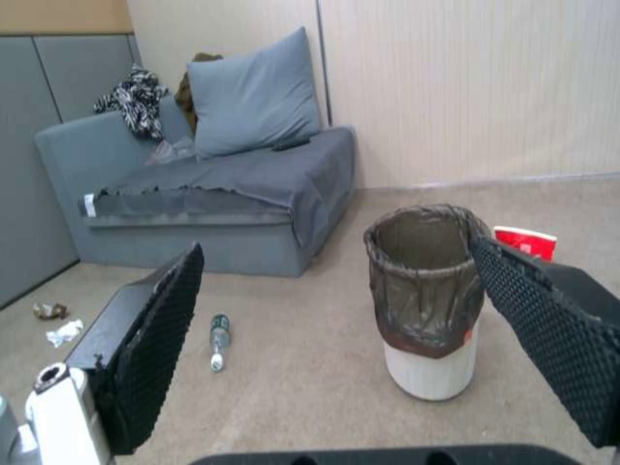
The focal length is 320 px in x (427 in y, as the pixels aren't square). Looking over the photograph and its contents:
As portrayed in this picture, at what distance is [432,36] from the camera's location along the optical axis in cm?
141.5

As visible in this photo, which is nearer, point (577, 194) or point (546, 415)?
point (546, 415)

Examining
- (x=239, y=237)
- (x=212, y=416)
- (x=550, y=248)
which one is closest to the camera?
(x=212, y=416)

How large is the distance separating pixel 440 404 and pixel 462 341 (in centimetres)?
13.0

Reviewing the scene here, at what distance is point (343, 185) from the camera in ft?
4.774

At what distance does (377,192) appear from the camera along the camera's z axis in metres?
1.712

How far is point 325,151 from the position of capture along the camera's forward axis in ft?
4.322

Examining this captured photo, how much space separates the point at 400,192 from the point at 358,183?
0.244 metres

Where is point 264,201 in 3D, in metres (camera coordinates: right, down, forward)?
(-0.150, -0.094, 1.086)

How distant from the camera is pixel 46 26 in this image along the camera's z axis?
1568mm

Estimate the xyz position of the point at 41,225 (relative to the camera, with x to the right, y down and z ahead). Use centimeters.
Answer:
(-131.6, -5.2, 155.5)

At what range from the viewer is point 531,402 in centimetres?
61.1

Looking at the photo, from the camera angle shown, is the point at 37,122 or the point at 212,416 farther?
the point at 37,122

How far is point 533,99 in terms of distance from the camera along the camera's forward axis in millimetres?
1357

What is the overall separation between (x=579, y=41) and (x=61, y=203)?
239.0 cm

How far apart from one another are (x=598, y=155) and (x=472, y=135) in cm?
49.6

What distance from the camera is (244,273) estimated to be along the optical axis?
126.4 cm

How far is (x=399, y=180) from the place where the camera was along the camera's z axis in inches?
66.25

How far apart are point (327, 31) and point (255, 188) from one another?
844 millimetres

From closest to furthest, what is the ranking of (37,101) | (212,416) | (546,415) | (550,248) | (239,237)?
(546,415) → (212,416) → (550,248) → (239,237) → (37,101)

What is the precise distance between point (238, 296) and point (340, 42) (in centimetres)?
106.7

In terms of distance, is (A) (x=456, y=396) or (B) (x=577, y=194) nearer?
(A) (x=456, y=396)

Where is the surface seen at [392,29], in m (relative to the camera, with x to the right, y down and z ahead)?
(0.390, -0.729, 1.464)
